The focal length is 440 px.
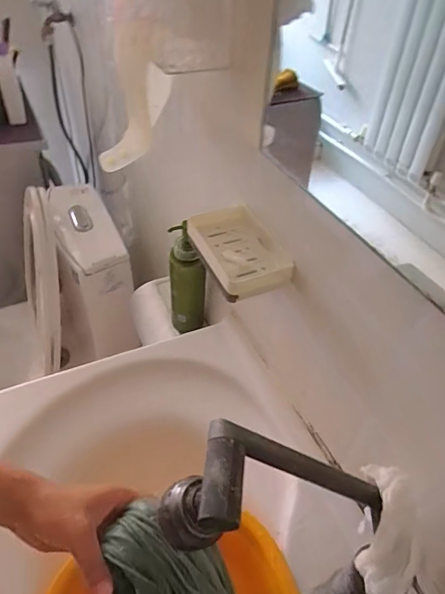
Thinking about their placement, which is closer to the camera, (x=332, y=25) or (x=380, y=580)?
(x=380, y=580)

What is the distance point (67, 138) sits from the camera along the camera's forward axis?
1.67 meters

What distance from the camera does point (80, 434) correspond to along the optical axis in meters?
0.63

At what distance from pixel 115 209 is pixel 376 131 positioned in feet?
4.80

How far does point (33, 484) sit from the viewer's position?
1.244 ft

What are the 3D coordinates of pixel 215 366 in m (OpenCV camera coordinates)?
(-0.011, 0.109, 0.686)

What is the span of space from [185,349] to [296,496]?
0.27 meters

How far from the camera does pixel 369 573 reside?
345 mm

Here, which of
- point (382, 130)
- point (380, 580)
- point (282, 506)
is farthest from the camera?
point (382, 130)

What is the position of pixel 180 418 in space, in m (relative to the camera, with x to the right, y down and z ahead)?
(-0.063, 0.182, 0.659)

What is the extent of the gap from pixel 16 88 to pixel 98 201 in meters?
0.38

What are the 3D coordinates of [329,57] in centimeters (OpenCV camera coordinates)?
(58.7, -131.2, 240.5)

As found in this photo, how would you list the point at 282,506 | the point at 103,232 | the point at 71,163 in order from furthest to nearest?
the point at 71,163
the point at 103,232
the point at 282,506

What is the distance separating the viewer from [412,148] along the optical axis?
222.8 centimetres

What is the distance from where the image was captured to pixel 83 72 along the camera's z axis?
1.35 metres

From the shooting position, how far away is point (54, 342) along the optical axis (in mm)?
1361

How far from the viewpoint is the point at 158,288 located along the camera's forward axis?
0.96m

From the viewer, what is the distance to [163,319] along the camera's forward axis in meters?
0.92

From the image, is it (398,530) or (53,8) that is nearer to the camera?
(398,530)

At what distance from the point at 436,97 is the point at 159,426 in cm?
225.3

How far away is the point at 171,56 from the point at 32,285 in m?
0.94

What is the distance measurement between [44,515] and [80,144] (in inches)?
62.50

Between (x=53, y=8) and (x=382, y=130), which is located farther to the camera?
(x=382, y=130)
